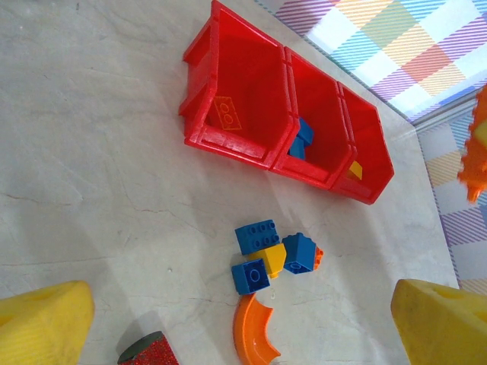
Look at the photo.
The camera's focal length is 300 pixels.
Estimate how much forward motion is left before the fingertips draw even with the yellow brick @ (272, 256). Give it in centimeters. Answer: 20.0 cm
How far from the camera would you say the blue block @ (251, 279) is, in centimeters? Answer: 32.1 cm
In the hand cam, gripper up or down to aim squarely at the orange lego @ (254, 347)? Answer: down
Relative to the gripper, how far over to the left or right is the yellow brick @ (272, 256), in centimeters? Answer: 3.8 cm to the right
Tell me the sideways distance I'd have to cover to line up with the orange lego @ (254, 347). Give it in centimeters. Answer: 1.5 cm to the right
Along the direction of approach, how far does the orange lego @ (254, 347) lie ahead of the tips, in centimeters? Answer: 13.2 cm
Side of the blue block @ (251, 279) with respect to the end effector: left or right? Answer: right
